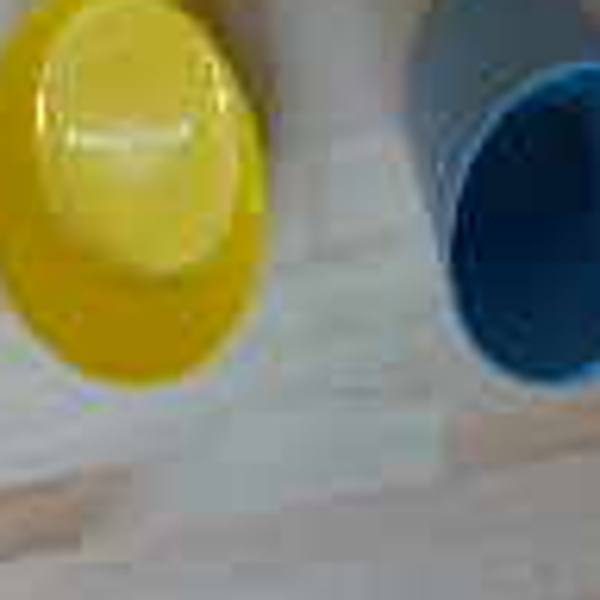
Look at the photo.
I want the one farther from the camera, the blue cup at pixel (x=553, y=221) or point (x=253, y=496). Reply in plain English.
Checking the blue cup at pixel (x=553, y=221) against point (x=253, y=496), the farther from the camera turns out to be point (x=253, y=496).
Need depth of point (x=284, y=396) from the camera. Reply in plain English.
The depth of point (x=284, y=396) is 39.4 cm.
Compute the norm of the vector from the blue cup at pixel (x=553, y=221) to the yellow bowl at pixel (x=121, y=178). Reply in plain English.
The direct distance between the blue cup at pixel (x=553, y=221) and the yellow bowl at pixel (x=121, y=178) works out to 19.0 cm.
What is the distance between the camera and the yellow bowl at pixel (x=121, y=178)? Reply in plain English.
From where the picture was taken, the yellow bowl at pixel (x=121, y=178) is about 35.2 cm away.
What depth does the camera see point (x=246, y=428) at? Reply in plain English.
The distance between the camera and point (x=246, y=428) comes out to 39.9 cm.
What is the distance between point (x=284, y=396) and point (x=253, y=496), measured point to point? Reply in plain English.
A straight line from point (x=284, y=396) to point (x=253, y=496) would be 4.9 cm long.
